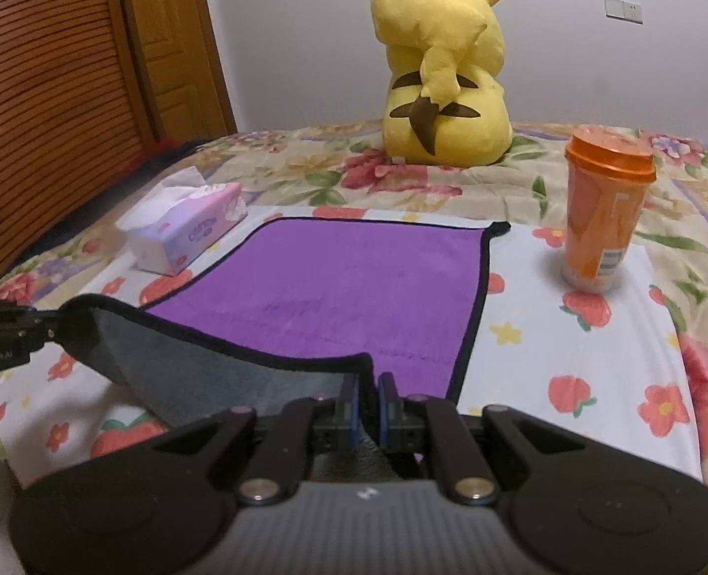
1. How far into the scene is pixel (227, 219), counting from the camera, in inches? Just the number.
19.0
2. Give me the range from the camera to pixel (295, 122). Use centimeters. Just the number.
176.6
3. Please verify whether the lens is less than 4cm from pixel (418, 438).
No
